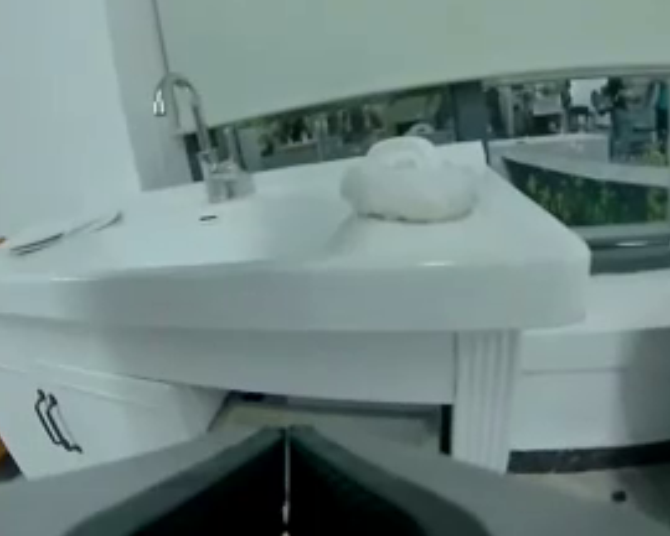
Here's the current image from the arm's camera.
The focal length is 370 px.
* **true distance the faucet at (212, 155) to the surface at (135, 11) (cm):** 52.9
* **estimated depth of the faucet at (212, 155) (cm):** 68.8
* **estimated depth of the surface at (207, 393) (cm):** 42.8
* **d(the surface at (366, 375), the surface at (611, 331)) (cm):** 68.5
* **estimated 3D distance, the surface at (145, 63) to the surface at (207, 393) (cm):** 86.1
